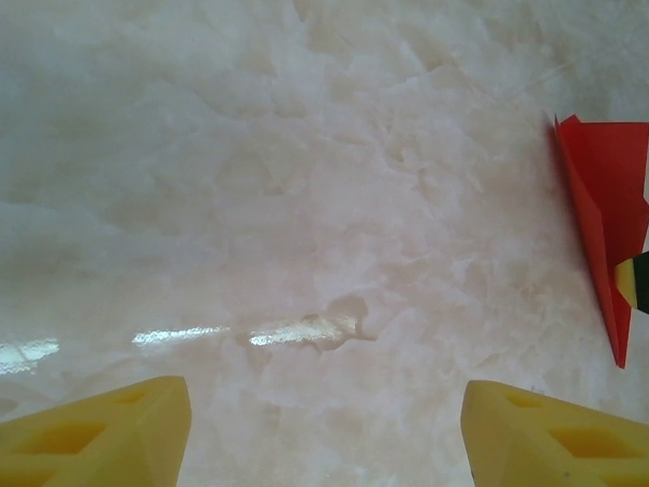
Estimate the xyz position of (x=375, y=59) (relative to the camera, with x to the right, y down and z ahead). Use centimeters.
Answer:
(3.3, -11.7, 26.8)

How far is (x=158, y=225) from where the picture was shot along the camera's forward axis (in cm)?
19.3

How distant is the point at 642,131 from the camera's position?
13.13 inches

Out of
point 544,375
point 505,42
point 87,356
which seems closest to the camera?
point 87,356

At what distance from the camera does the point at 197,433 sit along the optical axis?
187 millimetres

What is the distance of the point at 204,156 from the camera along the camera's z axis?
8.17 inches

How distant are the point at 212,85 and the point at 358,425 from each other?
193 millimetres

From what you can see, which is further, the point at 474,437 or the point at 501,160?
the point at 501,160

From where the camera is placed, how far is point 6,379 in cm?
15.9

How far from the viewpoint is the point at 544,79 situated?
352 mm

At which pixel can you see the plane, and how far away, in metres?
(606, 204), 0.332 metres

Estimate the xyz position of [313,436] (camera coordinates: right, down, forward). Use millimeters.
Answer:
(-5, 97, 211)

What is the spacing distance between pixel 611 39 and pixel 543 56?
0.421 feet

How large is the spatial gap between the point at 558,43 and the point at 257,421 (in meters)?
0.39

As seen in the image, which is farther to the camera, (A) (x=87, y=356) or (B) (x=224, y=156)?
(B) (x=224, y=156)

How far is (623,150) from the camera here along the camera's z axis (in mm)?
334

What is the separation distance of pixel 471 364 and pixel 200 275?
0.18 m

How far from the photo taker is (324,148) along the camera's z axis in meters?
0.24
